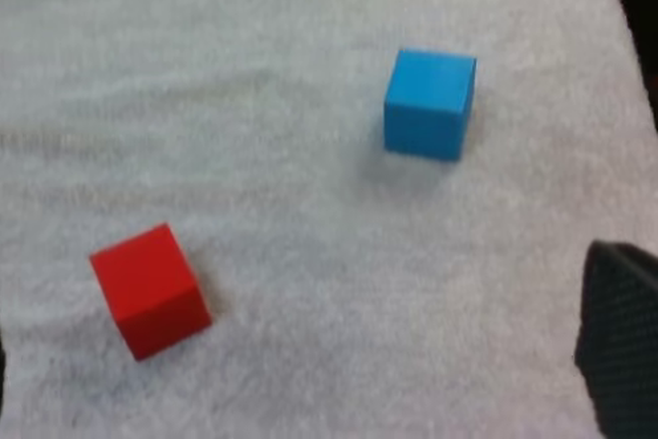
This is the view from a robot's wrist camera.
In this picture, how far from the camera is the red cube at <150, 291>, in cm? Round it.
~35 cm
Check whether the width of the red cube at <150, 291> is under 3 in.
Yes
